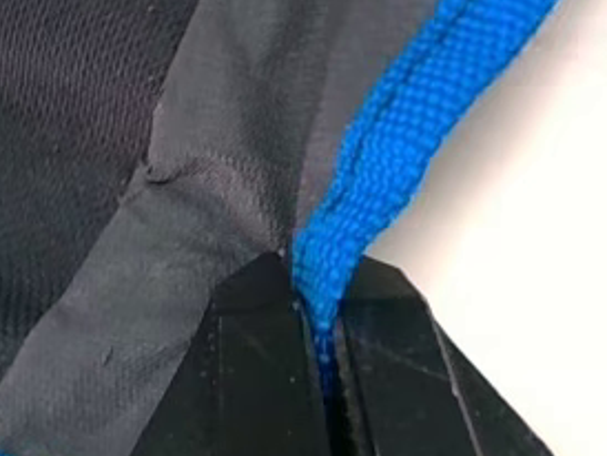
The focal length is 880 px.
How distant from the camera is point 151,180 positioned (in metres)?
0.108

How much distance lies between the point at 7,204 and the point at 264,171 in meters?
0.036

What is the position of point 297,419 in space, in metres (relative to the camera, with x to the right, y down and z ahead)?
(-0.001, 0.014, 0.065)

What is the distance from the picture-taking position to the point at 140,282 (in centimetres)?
9.9

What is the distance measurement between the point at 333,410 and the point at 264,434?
0.011 metres

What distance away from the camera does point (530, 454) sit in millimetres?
67

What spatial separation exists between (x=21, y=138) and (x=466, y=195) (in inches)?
2.33

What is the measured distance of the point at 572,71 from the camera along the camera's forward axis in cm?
10.6

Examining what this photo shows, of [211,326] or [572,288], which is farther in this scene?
[572,288]

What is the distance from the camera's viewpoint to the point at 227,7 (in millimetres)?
115

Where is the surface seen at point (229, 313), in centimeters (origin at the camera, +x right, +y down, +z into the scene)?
(-0.7, 0.7, 7.8)

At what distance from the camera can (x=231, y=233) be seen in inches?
3.91

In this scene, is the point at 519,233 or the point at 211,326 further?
the point at 519,233

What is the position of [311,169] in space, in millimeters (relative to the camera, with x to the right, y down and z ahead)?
(1, -7, 98)

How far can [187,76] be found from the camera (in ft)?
0.366

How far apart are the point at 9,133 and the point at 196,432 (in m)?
0.068

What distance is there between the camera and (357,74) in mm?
101

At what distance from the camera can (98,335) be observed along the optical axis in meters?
0.097

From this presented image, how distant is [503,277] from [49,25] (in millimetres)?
71
